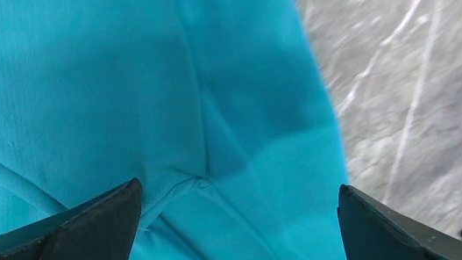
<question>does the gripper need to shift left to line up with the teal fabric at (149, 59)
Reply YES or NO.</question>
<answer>YES.</answer>
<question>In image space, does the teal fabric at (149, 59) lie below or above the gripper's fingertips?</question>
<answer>Above.</answer>
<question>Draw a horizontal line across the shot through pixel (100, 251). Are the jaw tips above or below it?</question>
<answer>Above.</answer>
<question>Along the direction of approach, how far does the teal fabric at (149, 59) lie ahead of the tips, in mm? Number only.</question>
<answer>45</answer>
